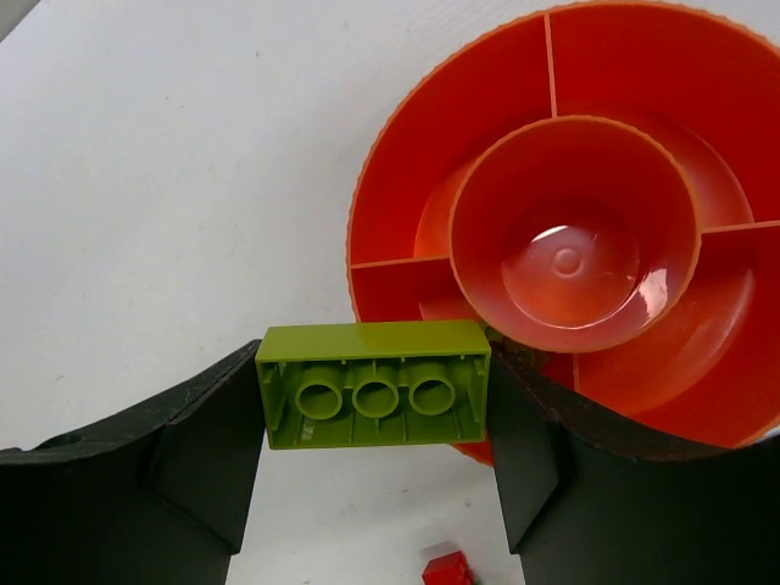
the lime brick at 374,384 fingertip range: 0.016m.
approach-axis distance from the fingertips to the orange-red divided bowl at 402,171: 0.077m.
the orange-red divided bowl at 402,171 sideways correction: Right 0.010m.
